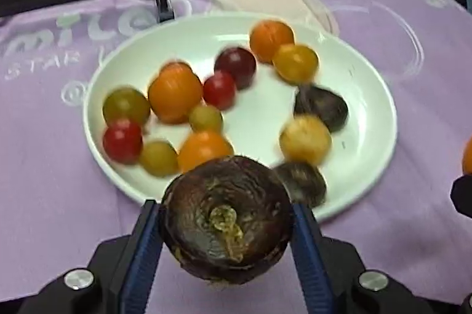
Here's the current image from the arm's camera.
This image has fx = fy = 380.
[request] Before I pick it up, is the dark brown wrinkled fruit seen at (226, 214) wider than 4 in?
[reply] No
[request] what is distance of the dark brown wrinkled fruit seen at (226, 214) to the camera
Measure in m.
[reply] 0.108 m
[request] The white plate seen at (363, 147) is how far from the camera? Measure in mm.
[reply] 288 mm
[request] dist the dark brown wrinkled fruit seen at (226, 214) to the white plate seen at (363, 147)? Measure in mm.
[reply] 211 mm
